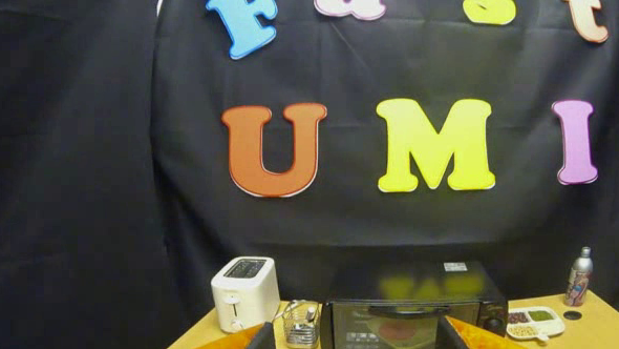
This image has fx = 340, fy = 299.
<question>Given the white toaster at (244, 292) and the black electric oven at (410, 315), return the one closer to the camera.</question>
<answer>The black electric oven.</answer>
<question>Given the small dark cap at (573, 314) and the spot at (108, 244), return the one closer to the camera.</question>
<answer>The small dark cap at (573, 314).</answer>
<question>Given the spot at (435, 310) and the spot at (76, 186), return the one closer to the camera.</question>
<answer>The spot at (435, 310).</answer>
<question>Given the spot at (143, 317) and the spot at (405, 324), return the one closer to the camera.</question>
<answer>The spot at (405, 324).</answer>
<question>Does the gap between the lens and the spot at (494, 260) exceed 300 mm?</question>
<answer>Yes.</answer>
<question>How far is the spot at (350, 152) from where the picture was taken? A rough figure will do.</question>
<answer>908 mm.</answer>
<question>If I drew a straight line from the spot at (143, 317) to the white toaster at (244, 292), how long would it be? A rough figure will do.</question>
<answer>451 mm.</answer>
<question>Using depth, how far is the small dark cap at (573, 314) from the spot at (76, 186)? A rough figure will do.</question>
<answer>1301 mm.</answer>
